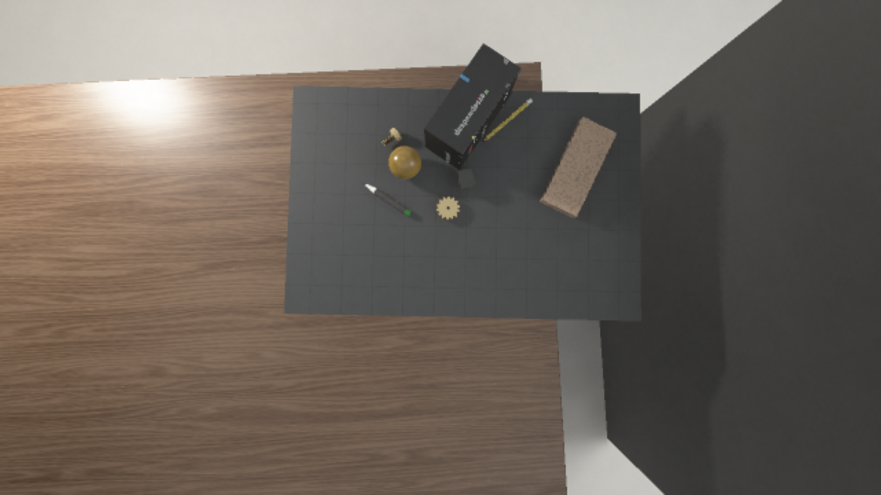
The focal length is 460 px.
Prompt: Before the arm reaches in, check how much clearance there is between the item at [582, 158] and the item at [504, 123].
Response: 9.0 cm

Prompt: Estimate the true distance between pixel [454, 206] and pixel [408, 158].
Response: 11.6 cm

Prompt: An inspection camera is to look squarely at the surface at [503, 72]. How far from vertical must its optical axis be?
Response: 0°

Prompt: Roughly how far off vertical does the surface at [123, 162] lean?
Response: 90°

